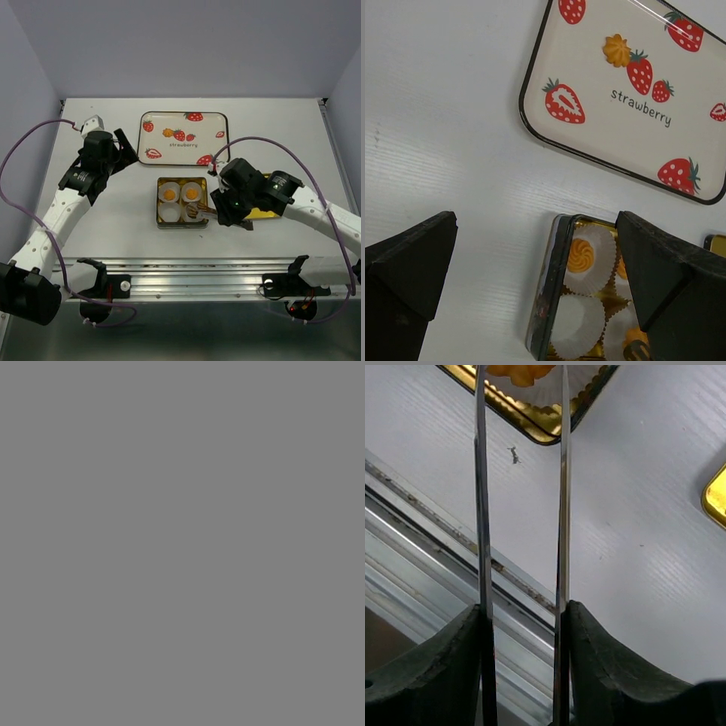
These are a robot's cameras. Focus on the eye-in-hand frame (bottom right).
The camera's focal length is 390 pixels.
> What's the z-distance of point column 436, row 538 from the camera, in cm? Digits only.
32.4
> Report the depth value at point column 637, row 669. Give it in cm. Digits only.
8.1
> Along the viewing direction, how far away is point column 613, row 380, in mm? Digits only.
254
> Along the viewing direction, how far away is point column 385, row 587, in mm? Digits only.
349
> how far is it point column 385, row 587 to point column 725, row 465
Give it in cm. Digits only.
29.4
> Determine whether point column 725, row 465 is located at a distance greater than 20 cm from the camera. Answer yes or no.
yes
